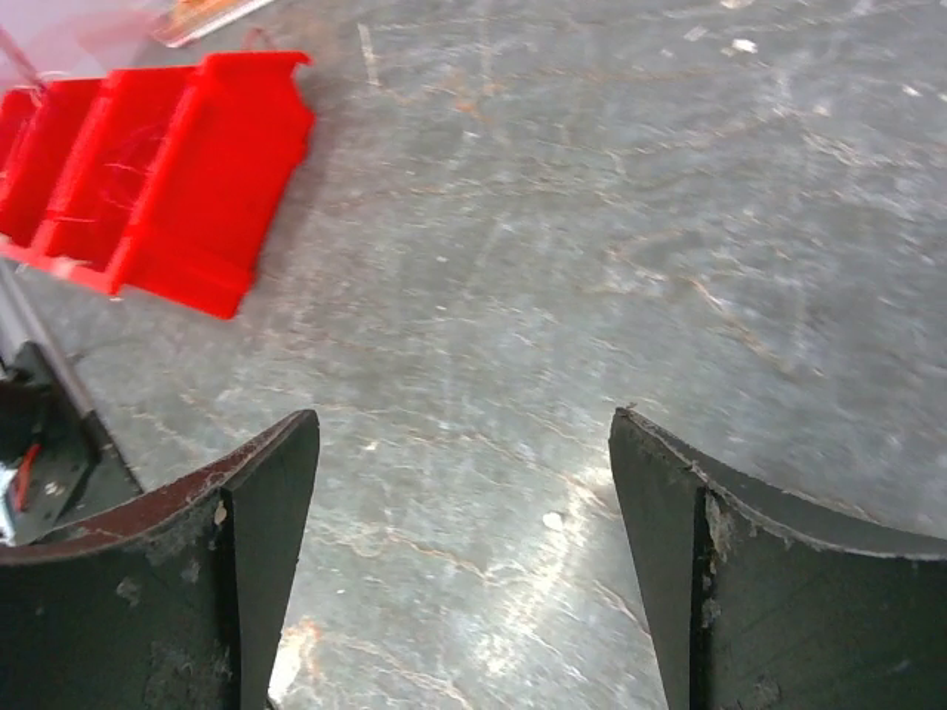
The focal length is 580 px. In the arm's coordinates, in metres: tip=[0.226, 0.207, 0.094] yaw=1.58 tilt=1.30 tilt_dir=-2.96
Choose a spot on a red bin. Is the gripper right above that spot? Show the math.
Red bin: at (156, 218)
Where the gripper would land: (581, 472)
Gap right in the image ≈ -0.198 m
Gap up in the image ≈ 0.143 m
Image right, in the arm's axes = (cos(yaw), sin(yaw)) = (cos(1.58), sin(1.58)) = (-0.009, 1.000)
Image up, in the arm's axes = (-sin(yaw), cos(yaw)) = (-1.000, -0.009)
Move = gap right × image right + gap up × image up = -0.198 × (-0.009, 1.000) + 0.143 × (-1.000, -0.009) = (-0.141, -0.199) m
Target = tip + move = (0.226, 0.207) + (-0.141, -0.199) = (0.085, 0.008) m
Distance to move = √((-0.141)² + (-0.199)²) = 0.244 m
Lined up (within 0.02 m)? 0.244 ≥ 0.02, so no
